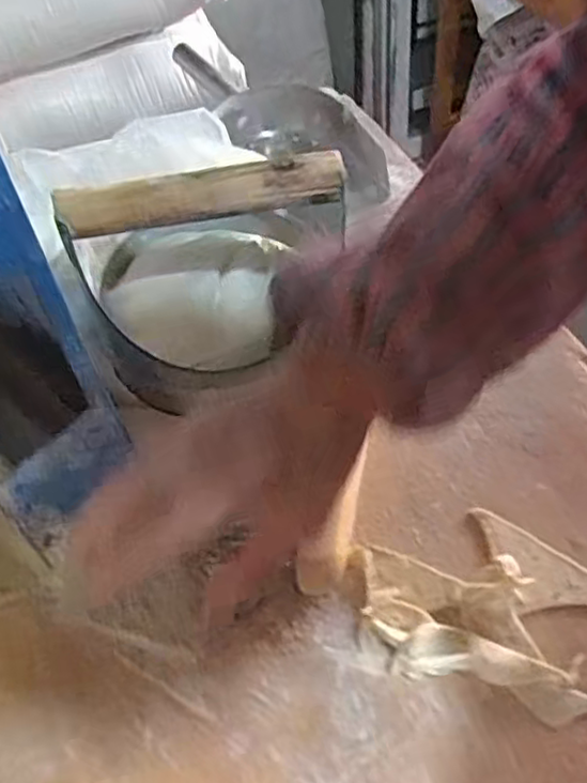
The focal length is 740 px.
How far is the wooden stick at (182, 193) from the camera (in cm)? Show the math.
Edges: (55, 216), (346, 174)
Physical size ≈ 17.0 cm
Size in pixels = √((346 − 55)² + (216 − 174)²) = 294 px
Depth = focal length × physical size ÷ size in pixels = 740 × 17.0 ÷ 294 = 42.8 cm
